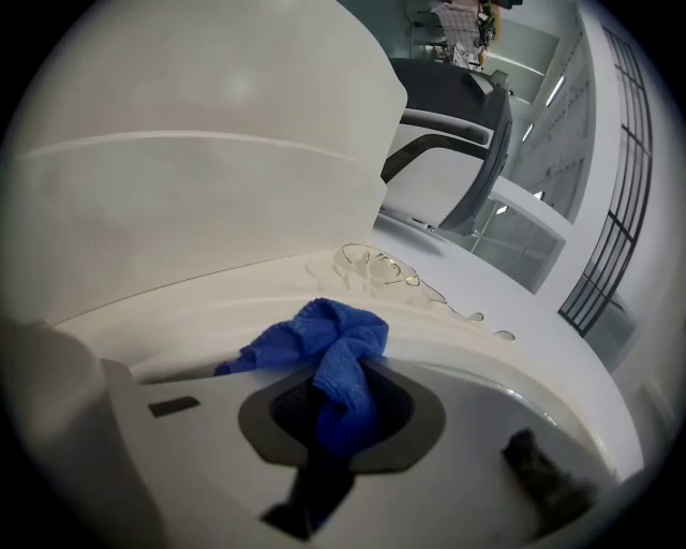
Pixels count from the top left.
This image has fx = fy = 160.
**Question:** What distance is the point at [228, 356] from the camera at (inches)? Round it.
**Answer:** 3 in

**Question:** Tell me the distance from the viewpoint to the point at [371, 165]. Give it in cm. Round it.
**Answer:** 36 cm

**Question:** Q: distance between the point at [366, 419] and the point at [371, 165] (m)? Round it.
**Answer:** 0.46 m

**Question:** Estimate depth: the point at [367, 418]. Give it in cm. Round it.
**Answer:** 7 cm

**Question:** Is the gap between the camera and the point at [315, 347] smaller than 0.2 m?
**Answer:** yep

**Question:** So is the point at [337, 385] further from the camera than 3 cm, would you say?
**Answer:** yep

